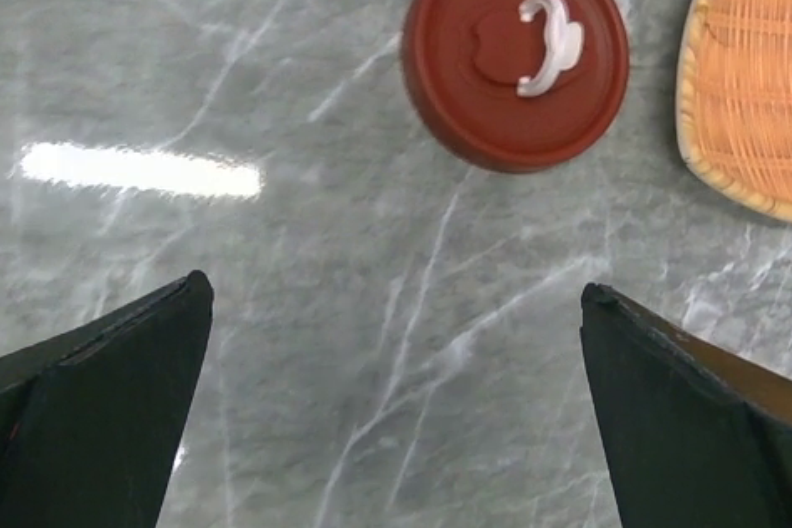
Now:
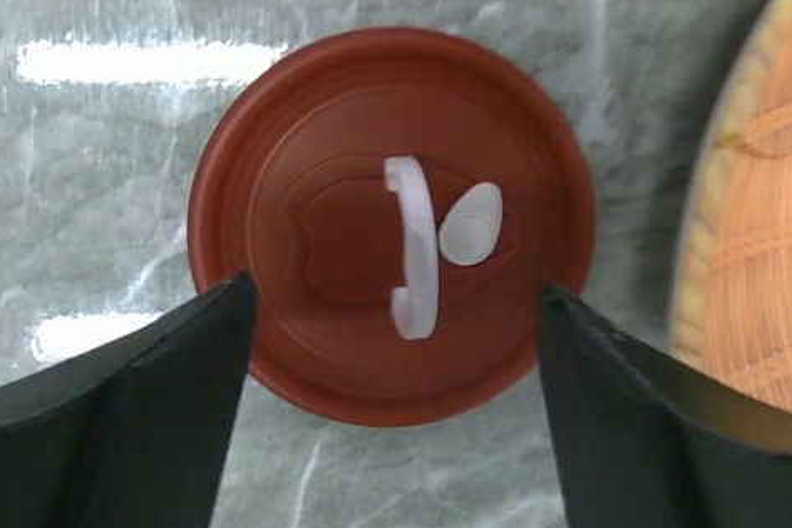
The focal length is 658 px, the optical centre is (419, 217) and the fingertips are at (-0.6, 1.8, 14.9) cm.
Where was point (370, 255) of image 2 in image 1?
[508, 55]
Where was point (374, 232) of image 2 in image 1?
[512, 40]
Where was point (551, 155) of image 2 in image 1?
[607, 22]
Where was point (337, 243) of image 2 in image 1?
[492, 44]
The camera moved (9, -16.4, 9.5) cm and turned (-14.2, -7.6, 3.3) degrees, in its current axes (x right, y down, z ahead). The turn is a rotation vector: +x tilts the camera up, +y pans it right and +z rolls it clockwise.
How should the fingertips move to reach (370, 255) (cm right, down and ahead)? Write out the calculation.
Same point in image 1: (508, 55)
Lens distortion: small
With the camera's turn undone = (508, 55) rotated by (14.2, 7.6, -3.3) degrees = (598, -150)
Shift in y = -150 - 255 = -405 px
Pixels from centre = -150 - 217 = -367 px
Depth = (focal length * move down - pixels from centre * move ahead) / shift = (658 * (-16.4) - (-367) * 9.5) / (-405) = (-10791.2 - (-3486.5)) / (-405) = -7304.7 / (-405) = 18.0 cm
Right of the camera = (x - centre x) * depth / focal length = (370 - 419) * 18.0 / 658 = -1.3 cm
Down from the camera = (y - centre y) * depth / focal length = (255 - 217) * 18.0 / 658 = 1.0 cm
From the fingertips = (right, down, depth) - fingertips = (-1.3, 1.0, 18.0) - (-0.6, 1.8, 14.9) = (-0.7, -0.8, 3.1) cm
Between the fingers? no
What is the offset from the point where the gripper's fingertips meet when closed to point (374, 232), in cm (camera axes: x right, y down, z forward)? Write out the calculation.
Same point in image 1: (512, 40)
Lens distortion: small
With the camera's turn undone = (512, 40) rotated by (14.2, 7.6, -3.3) degrees = (602, -169)
Shift in y = -169 - 232 = -401 px
Pixels from centre = -169 - 217 = -386 px
Depth = (focal length * move down - pixels from centre * move ahead) / shift = (658 * (-16.4) - (-386) * 9.5) / (-401) = (-10791.2 - (-3667)) / (-401) = -7124.2 / (-401) = 17.8 cm
Right of the camera = (x - centre x) * depth / focal length = (374 - 419) * 17.8 / 658 = -1.2 cm
Down from the camera = (y - centre y) * depth / focal length = (232 - 217) * 17.8 / 658 = 0.4 cm
From the fingertips = (right, down, depth) - fingertips = (-1.2, 0.4, 17.8) - (-0.6, 1.8, 14.9) = (-0.6, -1.4, 2.9) cm
Between the fingers? no
